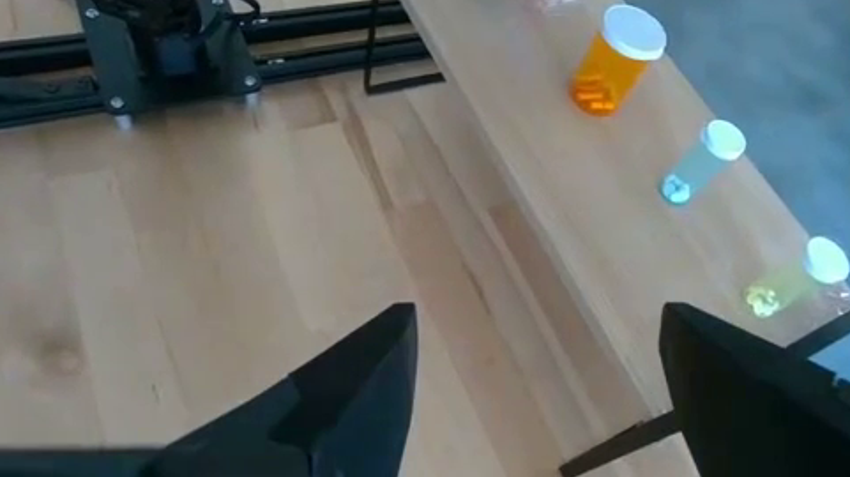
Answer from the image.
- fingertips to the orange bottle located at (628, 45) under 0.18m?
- no
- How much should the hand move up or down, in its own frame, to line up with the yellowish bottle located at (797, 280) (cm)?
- Shift 8.8cm down.
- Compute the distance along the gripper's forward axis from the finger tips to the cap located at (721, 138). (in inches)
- About 10.1in, forward only.
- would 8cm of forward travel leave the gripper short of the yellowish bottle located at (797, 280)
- yes
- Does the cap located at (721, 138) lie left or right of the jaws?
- Right for the cap located at (721, 138).
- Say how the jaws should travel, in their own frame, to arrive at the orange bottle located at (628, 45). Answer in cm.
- Move 8.7cm right, 4.0cm up and 29.4cm forward.
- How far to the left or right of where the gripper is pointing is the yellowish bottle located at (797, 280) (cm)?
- It's 17.9cm right.
